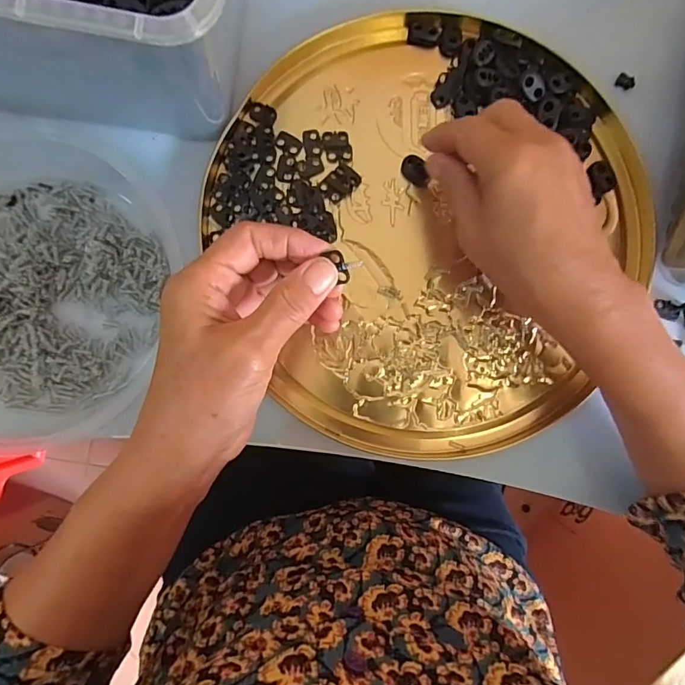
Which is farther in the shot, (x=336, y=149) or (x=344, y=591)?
(x=336, y=149)

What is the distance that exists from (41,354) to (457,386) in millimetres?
270

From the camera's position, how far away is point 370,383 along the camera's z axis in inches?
12.82

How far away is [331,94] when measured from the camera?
0.338 m

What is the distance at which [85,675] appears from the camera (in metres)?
0.261

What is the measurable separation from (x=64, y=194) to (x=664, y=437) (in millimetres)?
386

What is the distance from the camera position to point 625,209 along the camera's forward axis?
33.5 cm

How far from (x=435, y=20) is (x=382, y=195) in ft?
0.467

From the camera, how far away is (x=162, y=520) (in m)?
0.246

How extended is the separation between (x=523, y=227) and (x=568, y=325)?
55 mm

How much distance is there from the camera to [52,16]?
19.4 centimetres

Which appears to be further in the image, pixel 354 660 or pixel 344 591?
pixel 344 591

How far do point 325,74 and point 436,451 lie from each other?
27.3 cm

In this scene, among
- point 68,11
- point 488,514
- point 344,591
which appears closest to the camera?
point 68,11

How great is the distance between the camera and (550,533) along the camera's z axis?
92.4 cm

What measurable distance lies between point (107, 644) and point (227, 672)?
0.097 m

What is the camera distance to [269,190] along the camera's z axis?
1.090 feet

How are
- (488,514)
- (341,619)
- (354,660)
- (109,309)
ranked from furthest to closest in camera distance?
(488,514), (109,309), (341,619), (354,660)

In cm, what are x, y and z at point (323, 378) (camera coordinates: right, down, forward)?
(-1.2, 2.5, 32.5)

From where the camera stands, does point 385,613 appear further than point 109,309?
No

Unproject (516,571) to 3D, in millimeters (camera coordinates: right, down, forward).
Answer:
(152, 200, 408)

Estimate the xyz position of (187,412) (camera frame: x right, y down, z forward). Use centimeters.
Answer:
(-6.9, 3.2, 21.8)

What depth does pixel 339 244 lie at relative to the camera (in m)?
0.331
